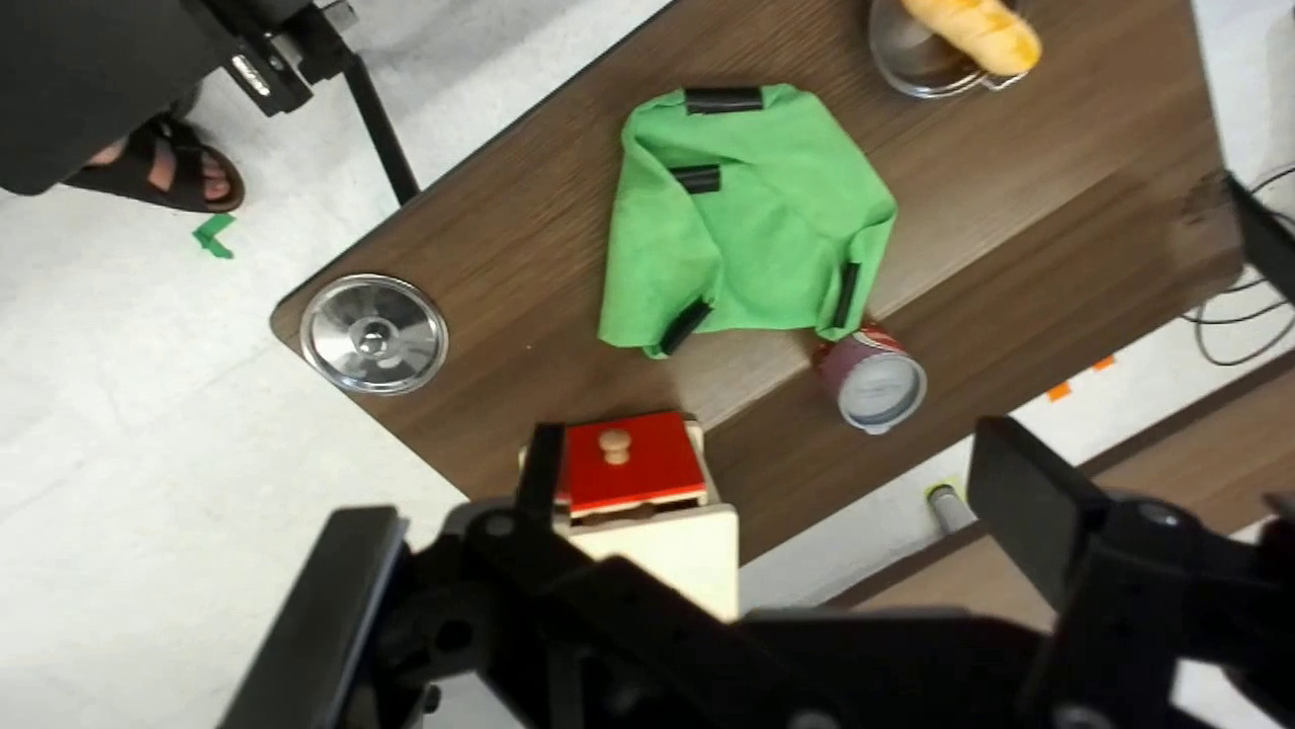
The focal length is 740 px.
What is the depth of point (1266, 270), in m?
0.555
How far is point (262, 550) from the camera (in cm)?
150.4
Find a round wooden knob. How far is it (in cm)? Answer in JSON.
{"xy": [613, 438], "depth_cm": 53.9}
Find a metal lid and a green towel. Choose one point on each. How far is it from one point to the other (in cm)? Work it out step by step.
Metal lid: at (375, 335), depth ≈ 52.6 cm
Green towel: at (749, 246), depth ≈ 52.2 cm
Difference across the image ≈ 27.1 cm
Depth difference = 52.6 − 52.2 = 0.4 cm
Total distance = √(difference across the image² + depth difference²) = √(27.1² + 0.4²) = 27.1 cm
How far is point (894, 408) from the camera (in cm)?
55.1
